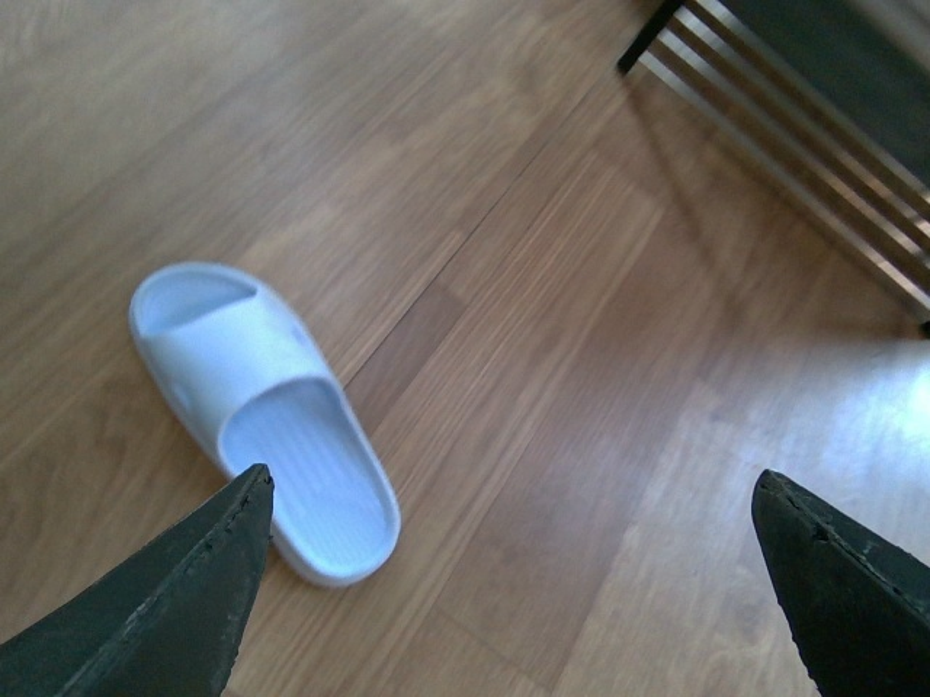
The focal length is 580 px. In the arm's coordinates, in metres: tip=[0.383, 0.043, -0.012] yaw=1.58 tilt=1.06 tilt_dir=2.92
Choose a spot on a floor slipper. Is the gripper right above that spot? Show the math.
Floor slipper: at (269, 413)
Spot straight below the gripper: (281, 610)
Gap right in the picture ≈ -0.029 m
Gap up in the picture ≈ 0.119 m
Picture right, in the arm's axes = (cos(yaw), sin(yaw)) = (cos(1.58), sin(1.58)) = (-0.009, 1.000)
Picture up, in the arm's axes = (-sin(yaw), cos(yaw)) = (-1.000, -0.009)
Move = gap right × picture right + gap up × picture up = -0.029 × (-0.009, 1.000) + 0.119 × (-1.000, -0.009) = (-0.119, -0.030) m
New position = tip + move = (0.383, 0.043) + (-0.119, -0.030) = (0.264, 0.013) m
Length of the move = √((-0.119)² + (-0.030)²) = 0.123 m
Lined up (within 0.02 m)? 0.123 ≥ 0.02, so no
